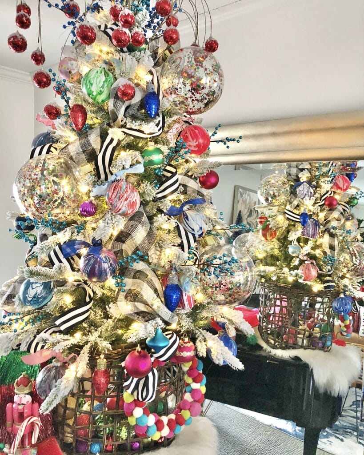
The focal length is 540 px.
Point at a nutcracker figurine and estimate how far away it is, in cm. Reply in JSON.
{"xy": [22, 409], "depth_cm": 125.9}
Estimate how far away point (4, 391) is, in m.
1.32
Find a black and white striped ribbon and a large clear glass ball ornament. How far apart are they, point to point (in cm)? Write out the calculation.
Black and white striped ribbon: at (106, 157), depth ≈ 129.1 cm
Large clear glass ball ornament: at (50, 187), depth ≈ 124.1 cm
Gap across the image ≈ 14.5 cm
Depth gap = 129.1 - 124.1 = 5.0 cm
Total distance = √(gap across the image² + depth gap²) = √(14.5² + 5.0²) = 15.3 cm
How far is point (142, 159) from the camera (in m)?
1.32
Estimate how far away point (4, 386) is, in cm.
133.9
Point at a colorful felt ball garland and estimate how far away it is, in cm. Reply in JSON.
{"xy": [178, 415], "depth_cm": 138.1}
